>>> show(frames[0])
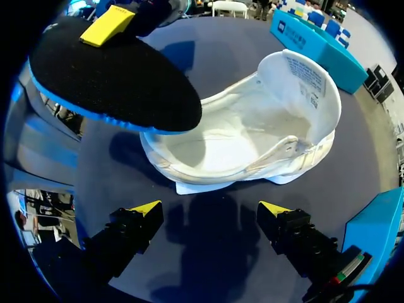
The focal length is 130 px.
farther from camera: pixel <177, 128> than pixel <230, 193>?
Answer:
no
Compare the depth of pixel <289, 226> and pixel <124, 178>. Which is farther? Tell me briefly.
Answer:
Pixel <124, 178> is the more distant one.
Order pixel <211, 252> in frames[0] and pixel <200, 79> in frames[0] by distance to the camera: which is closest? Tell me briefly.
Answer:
Pixel <211, 252> in frames[0] is nearer.
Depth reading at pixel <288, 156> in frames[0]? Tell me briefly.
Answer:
101 millimetres from the camera.
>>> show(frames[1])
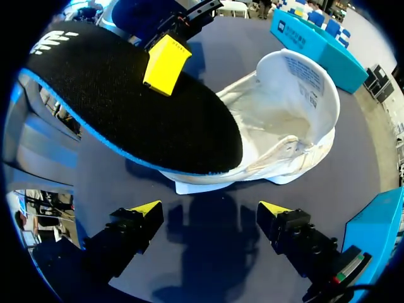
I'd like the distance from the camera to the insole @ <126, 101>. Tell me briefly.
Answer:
The insole @ <126, 101> sits about 57 millimetres away.
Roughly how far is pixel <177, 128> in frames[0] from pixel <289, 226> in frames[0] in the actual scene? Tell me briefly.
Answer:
~91 millimetres
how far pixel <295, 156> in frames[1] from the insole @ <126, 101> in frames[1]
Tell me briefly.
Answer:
roughly 137 millimetres
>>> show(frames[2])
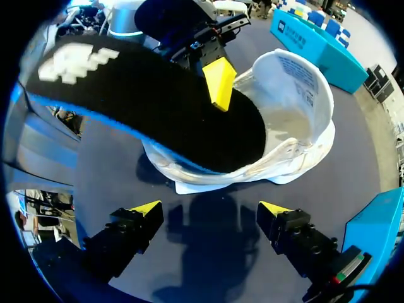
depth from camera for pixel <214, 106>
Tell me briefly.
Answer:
94 millimetres or so.
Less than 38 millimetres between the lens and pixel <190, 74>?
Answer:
no
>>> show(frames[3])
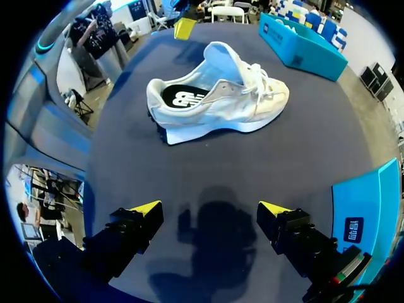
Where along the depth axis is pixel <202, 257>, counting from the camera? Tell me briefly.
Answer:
Its depth is about 187 millimetres.
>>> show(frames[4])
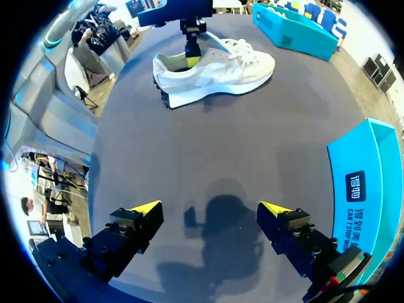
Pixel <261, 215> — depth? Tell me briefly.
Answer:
106 millimetres, roughly.
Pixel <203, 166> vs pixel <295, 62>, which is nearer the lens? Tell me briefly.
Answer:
Pixel <203, 166> is the nearer one.
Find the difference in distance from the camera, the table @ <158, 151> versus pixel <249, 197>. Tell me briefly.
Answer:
Something like 43 millimetres.
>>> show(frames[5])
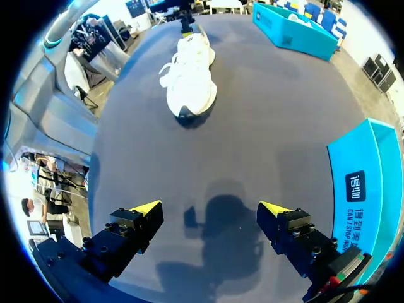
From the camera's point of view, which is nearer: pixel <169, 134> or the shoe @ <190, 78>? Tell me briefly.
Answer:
Pretty sure it's the shoe @ <190, 78>.
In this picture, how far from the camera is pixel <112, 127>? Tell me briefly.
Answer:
Pixel <112, 127> sits about 300 millimetres away.
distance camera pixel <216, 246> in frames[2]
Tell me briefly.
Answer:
Around 161 millimetres.
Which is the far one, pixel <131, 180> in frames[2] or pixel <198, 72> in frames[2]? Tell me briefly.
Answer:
That's pixel <131, 180> in frames[2].
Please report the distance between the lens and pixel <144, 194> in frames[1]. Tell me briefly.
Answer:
I'd say 186 millimetres.
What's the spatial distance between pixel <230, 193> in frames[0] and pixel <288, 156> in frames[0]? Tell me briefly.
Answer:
106 millimetres or so.
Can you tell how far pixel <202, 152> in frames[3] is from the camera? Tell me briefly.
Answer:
Approximately 251 millimetres.
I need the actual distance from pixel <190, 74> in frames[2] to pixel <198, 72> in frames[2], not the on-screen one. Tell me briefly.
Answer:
I'd say 40 millimetres.
